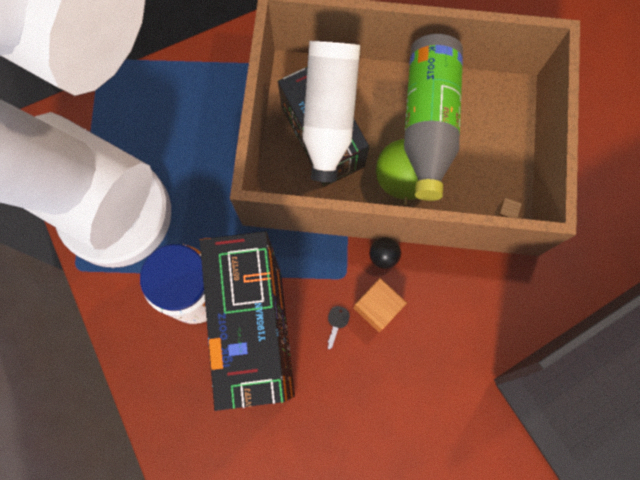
Which would the camera see as farther away: the bottle at (329, 105) or the box at (245, 322)? Use a full sentence.
For the bottle at (329, 105) versus the box at (245, 322), the deeper object is the bottle.

Which would the camera see as farther away: the spot at (258, 299) or the ball at (385, 252)? Use a full sentence.
For the spot at (258, 299) versus the ball at (385, 252), the deeper object is the ball at (385, 252).

Which would the camera see as farther away: the spot at (398, 104) or the jar at (175, 282)? Use a full sentence.
For the spot at (398, 104) versus the jar at (175, 282), the deeper object is the spot at (398, 104).

Which would the camera see as farther away: the spot at (251, 5) or the spot at (376, 229)? Use a full sentence.
For the spot at (251, 5) versus the spot at (376, 229), the deeper object is the spot at (251, 5).

How far do you reckon the ball at (385, 252) is from the bottle at (329, 105)? Round it. Use a full sentence.
The Euclidean distance from the ball at (385, 252) to the bottle at (329, 105) measures 0.19 meters.

Estimate the distance between the camera and the spot at (585, 347). Round it. Use a full sentence.
Relative to the camera, the spot at (585, 347) sits at a depth of 0.77 meters.

What is the distance between the camera and the spot at (283, 35)? Round it. Use a full sentence.
Measured from the camera, the spot at (283, 35) is 0.83 meters away.

